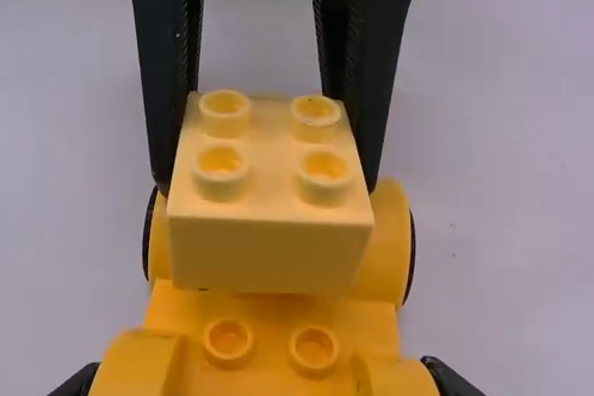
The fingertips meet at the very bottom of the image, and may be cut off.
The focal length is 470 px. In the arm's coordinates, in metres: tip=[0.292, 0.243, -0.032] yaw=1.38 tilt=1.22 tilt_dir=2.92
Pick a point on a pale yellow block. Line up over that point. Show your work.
Pale yellow block: at (271, 247)
Spot straight below the gripper: (260, 386)
Offset right in the picture: about 0.000 m
Offset up in the picture: about 0.011 m
Picture right, in the arm's axes = (cos(yaw), sin(yaw)) = (cos(1.38), sin(1.38)) = (0.190, 0.982)
Picture up, in the arm's axes = (-sin(yaw), cos(yaw)) = (-0.982, 0.190)
Move = offset right * picture right + offset up * picture up = 0.000 * (0.190, 0.982) + 0.011 * (-0.982, 0.190) = (-0.011, 0.002) m
New position = tip + move = (0.292, 0.243) + (-0.011, 0.002) = (0.281, 0.245) m
Length of the move = sqrt((-0.011)^2 + 0.002^2) = 0.011 m
Already lined up (within 0.02 m)? 0.011 < 0.02, so yes
